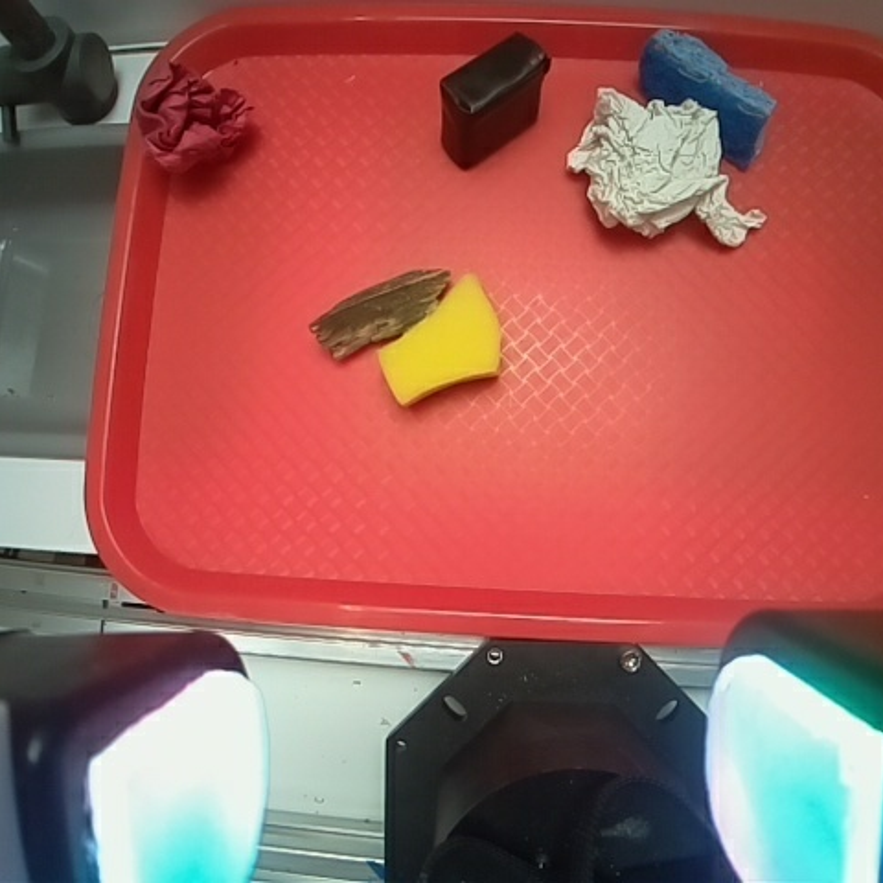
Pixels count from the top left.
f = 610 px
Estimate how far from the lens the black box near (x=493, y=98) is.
26.1cm.
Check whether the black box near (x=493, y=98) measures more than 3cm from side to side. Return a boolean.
True
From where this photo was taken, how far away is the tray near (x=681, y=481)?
The depth is 28.3cm.
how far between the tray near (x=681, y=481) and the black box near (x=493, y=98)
It's about 19.2cm.
